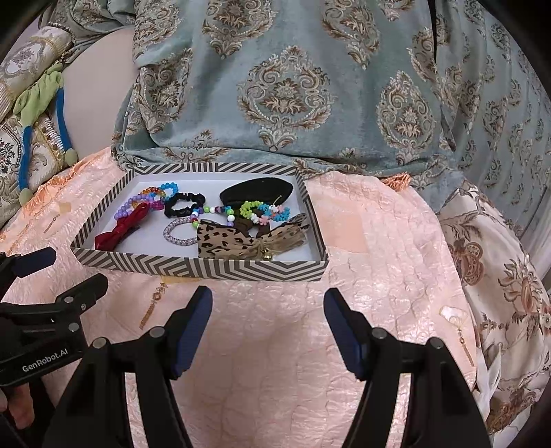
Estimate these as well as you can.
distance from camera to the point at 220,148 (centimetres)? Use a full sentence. From the lens, the point at 220,148 is about 43.6 cm away.
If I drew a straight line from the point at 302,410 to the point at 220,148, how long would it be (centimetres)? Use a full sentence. The distance from the point at 302,410 to the point at 220,148 is 47.8 cm.
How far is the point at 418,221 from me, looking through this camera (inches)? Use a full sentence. The camera sees the point at 418,221 at a depth of 12.2 in.
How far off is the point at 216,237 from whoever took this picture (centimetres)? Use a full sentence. The estimated depth of the point at 216,237 from the camera is 22.3 cm.
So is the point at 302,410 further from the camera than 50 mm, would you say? yes
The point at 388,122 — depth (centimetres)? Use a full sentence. The camera is separated from the point at 388,122 by 38.0 cm.
